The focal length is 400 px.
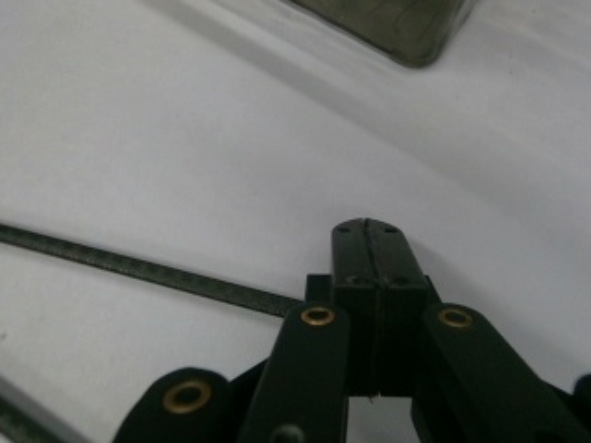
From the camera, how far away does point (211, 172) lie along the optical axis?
0.123 m

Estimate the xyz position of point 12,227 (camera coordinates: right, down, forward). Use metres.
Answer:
(-0.081, 0.002, 0.120)

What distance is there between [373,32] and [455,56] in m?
0.031

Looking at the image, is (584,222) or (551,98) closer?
(584,222)

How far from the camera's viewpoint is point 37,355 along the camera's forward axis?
107 mm

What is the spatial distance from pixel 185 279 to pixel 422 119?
0.285 feet

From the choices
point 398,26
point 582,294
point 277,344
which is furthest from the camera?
point 398,26

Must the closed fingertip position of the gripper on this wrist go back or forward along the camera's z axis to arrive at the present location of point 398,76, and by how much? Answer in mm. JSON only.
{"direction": "forward", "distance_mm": 22}

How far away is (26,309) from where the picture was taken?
0.111 metres

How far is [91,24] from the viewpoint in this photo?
0.147 m

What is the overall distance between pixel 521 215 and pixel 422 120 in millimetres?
42

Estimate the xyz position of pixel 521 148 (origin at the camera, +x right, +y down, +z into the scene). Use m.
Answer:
(0.072, -0.023, 0.122)

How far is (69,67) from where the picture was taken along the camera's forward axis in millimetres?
140

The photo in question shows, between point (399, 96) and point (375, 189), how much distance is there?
0.035 metres

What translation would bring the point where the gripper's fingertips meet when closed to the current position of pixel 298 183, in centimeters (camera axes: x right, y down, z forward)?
(-1.6, -1.8, 0.9)

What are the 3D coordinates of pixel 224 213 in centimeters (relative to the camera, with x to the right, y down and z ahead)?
(-2.0, -0.2, 11.8)

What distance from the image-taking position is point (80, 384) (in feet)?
0.339

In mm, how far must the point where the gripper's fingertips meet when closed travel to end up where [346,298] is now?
40

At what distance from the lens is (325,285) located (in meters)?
0.085

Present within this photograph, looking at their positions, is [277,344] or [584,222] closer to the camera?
[277,344]

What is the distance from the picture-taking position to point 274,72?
0.446 ft

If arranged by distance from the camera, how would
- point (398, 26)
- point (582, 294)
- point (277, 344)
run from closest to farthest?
point (277, 344) < point (582, 294) < point (398, 26)

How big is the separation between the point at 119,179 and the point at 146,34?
0.057 m

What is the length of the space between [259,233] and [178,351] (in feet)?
0.123

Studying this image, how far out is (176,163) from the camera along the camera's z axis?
0.125 metres

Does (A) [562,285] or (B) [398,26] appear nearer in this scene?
(A) [562,285]

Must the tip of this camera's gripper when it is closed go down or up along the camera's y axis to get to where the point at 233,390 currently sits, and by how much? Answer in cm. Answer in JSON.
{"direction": "down", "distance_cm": 1.8}
